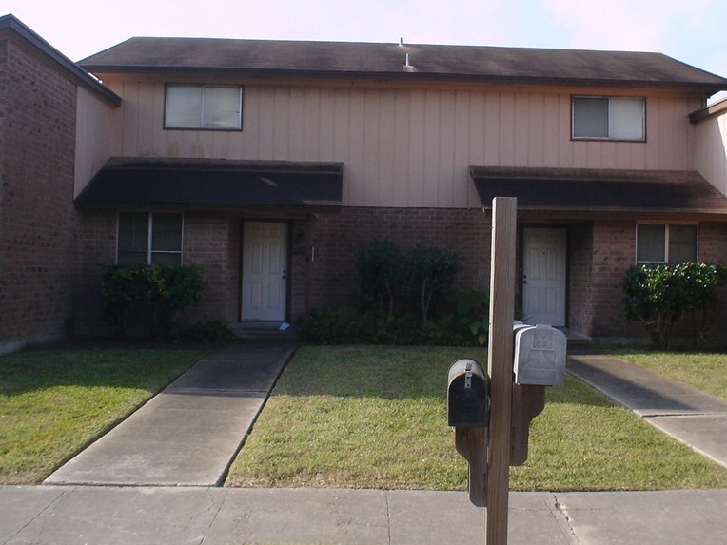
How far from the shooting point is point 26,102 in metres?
11.4

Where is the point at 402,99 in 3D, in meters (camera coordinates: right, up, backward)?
(0.81, 3.65, -14.82)

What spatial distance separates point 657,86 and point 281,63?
795 cm

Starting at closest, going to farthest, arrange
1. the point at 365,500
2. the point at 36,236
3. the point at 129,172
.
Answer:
the point at 365,500 → the point at 36,236 → the point at 129,172

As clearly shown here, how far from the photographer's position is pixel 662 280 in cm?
1284

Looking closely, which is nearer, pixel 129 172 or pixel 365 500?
pixel 365 500

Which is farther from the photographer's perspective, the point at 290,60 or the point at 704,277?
the point at 290,60

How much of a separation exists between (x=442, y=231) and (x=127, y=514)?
34.0 ft

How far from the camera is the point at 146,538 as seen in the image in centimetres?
466

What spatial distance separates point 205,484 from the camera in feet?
18.4

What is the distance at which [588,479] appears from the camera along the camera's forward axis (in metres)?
5.69

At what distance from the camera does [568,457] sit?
623cm

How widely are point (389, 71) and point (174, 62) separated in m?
4.55

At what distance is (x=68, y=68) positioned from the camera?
1248cm

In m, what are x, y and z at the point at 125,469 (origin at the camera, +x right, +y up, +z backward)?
(-1.94, -1.60, -5.98)

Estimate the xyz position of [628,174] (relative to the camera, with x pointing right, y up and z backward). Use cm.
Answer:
(561, 207, -1476)

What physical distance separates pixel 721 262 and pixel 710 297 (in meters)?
1.33

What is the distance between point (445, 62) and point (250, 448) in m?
11.7

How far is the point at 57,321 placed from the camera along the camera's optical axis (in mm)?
13082

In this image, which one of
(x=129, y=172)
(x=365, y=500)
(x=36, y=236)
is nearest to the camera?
(x=365, y=500)

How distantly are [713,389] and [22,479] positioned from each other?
315 inches

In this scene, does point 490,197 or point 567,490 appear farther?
point 490,197

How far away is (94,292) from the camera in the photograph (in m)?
14.0
